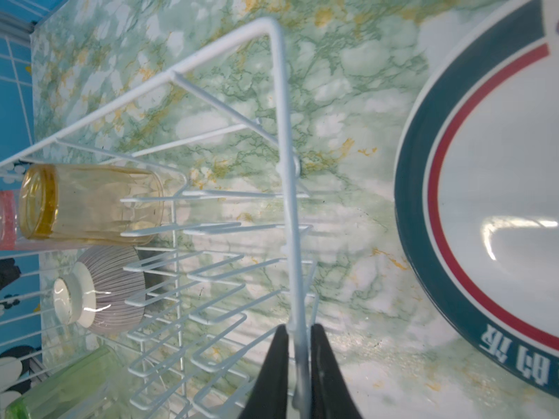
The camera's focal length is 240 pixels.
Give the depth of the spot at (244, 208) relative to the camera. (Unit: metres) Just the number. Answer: 0.241
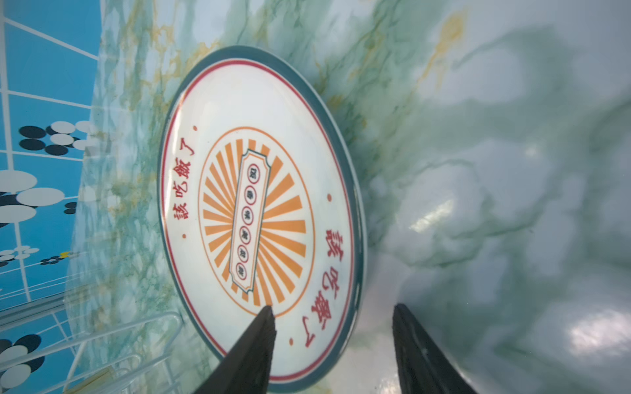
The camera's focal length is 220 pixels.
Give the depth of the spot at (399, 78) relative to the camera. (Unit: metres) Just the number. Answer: 0.088
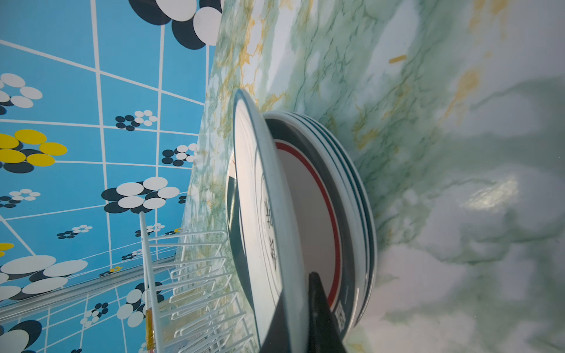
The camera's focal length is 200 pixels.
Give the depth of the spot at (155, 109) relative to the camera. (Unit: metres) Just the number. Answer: 0.423
